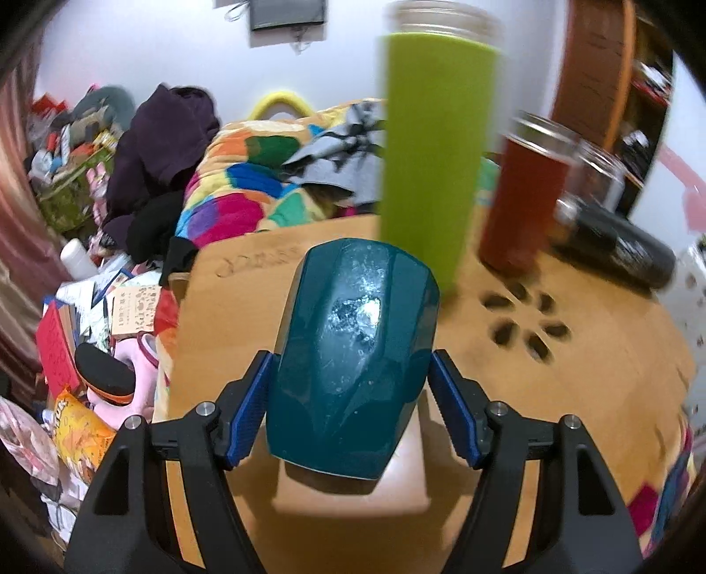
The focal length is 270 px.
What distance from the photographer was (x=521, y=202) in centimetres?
15.8

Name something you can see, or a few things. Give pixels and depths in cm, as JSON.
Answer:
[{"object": "teal cup", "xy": [353, 353], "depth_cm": 8.7}, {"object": "wooden table", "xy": [574, 398], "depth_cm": 12.2}]

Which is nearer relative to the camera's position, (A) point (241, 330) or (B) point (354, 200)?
(A) point (241, 330)

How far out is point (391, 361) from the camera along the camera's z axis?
0.089m

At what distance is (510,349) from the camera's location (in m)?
0.154

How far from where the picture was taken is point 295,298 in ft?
0.342

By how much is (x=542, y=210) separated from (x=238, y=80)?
5.407 feet

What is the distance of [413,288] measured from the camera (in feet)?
0.338

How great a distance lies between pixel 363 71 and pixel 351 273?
66.99 inches

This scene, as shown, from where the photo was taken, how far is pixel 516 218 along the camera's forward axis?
0.167 meters

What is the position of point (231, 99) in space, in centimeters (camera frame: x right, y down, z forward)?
(-70.4, -106.7, 117.3)

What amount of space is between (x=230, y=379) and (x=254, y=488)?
0.221 ft

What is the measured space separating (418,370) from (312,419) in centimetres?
4.4

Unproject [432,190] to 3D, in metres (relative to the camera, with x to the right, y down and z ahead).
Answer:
(0.040, -0.048, 0.127)

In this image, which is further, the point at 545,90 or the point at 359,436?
the point at 545,90

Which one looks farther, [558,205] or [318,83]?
[318,83]

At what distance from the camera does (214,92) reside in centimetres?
109.7

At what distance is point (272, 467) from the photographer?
11.0 cm
